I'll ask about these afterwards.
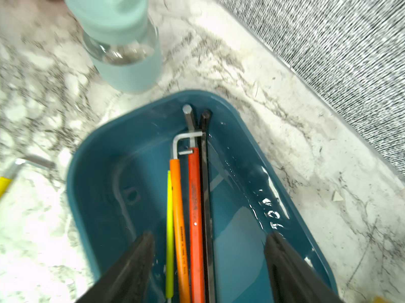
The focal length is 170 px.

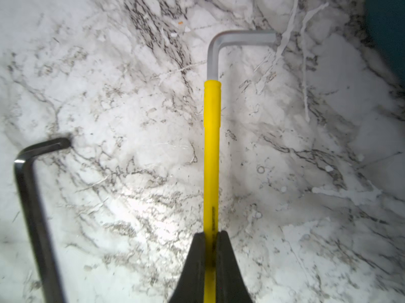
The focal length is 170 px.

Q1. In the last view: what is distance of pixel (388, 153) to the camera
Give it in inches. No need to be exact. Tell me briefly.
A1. Somewhere near 4 in.

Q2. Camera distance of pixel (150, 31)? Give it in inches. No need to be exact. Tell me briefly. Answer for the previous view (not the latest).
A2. About 7 in from the camera.

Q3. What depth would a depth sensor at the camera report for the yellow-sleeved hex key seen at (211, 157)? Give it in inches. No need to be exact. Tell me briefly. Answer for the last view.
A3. 3 in, roughly.

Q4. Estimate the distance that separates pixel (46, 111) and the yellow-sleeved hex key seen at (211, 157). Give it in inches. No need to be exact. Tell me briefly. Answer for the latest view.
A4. 5 in

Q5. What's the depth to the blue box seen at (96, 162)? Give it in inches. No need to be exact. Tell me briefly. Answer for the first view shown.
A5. Somewhere near 7 in.

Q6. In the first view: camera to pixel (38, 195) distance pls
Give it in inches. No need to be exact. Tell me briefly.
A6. 8 in, roughly.

